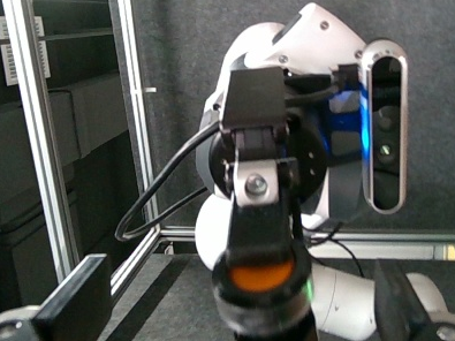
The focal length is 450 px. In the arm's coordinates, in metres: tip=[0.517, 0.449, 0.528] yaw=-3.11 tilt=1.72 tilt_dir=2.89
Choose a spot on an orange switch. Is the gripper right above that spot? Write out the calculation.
Orange switch: pixel (265, 282)
Where the gripper would land: right of the image
Error right in the image: about 0.011 m (as if seen from straight overhead; perspective puts the point's pixel left of the landing spot)
Error up in the image: about 0.008 m
Image right, in the arm's axes = (cos(yaw), sin(yaw)) = (cos(-3.11), sin(-3.11)) = (-1.000, -0.032)
Image up, in the arm's axes = (-sin(yaw), cos(yaw)) = (0.032, -1.000)
Move = error right * image right + error up * image up = 0.011 * (-1.000, -0.032) + 0.008 * (0.032, -1.000) = (-0.011, -0.008) m
New position = tip + move = (0.517, 0.449) + (-0.011, -0.008) = (0.506, 0.441) m
Length of the move = sqrt((-0.011)^2 + (-0.008)^2) = 0.014 m
Lined up (within 0.02 m)? 0.014 < 0.02, so yes
